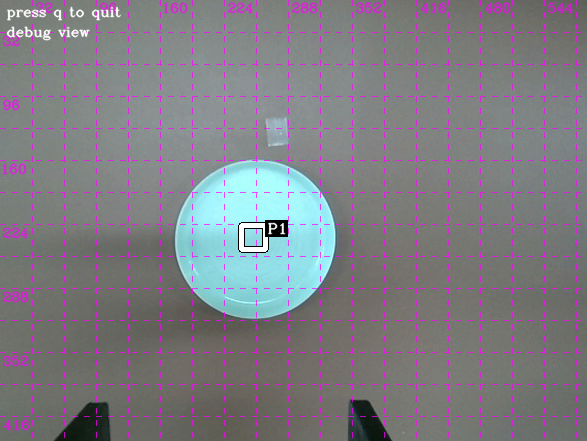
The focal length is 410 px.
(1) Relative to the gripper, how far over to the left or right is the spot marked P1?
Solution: Right: 0.9 centimeters.
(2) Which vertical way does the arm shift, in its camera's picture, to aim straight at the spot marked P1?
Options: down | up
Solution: up
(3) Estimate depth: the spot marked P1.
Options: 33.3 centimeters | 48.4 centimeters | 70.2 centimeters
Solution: 48.4 centimeters
